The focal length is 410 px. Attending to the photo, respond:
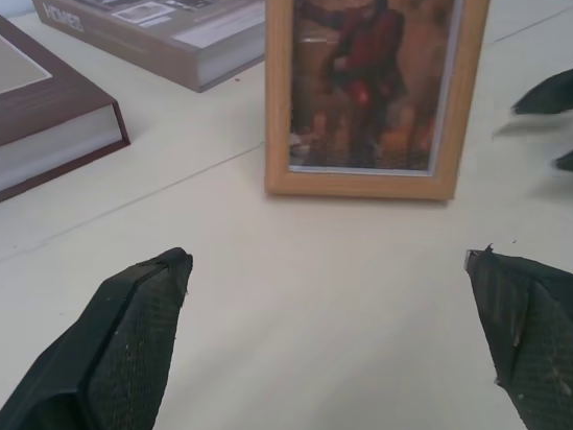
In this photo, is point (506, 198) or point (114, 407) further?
point (506, 198)

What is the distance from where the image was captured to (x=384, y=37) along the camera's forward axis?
9.59 inches

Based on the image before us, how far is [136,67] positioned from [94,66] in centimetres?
4.1

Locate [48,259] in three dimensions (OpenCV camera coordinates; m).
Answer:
(-0.142, 0.027, 0.246)

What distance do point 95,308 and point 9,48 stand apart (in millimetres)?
407

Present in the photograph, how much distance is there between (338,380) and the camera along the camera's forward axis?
7.38 inches

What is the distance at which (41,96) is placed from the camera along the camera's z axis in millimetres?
313

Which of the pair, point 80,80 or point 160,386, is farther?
point 80,80

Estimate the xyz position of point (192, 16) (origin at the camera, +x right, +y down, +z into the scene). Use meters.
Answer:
(-0.097, -0.206, 0.432)

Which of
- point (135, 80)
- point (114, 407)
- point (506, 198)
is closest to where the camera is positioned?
point (114, 407)

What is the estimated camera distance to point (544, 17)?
513mm

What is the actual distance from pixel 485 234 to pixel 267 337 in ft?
0.520

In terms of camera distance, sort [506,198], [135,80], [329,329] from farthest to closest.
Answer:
[135,80] → [506,198] → [329,329]

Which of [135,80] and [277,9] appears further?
[135,80]

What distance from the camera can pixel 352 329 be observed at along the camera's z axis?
0.684 feet

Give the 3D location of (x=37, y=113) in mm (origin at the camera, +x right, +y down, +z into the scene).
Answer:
(-177, -72, 296)

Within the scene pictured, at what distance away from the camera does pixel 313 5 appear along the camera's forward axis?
23.9 cm

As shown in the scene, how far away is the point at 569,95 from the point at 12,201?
39.9 cm

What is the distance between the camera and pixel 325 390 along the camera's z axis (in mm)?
184

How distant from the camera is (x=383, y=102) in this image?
0.258 meters

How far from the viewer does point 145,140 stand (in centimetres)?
33.4

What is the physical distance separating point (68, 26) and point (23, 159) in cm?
26.0

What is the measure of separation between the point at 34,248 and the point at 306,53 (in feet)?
0.666
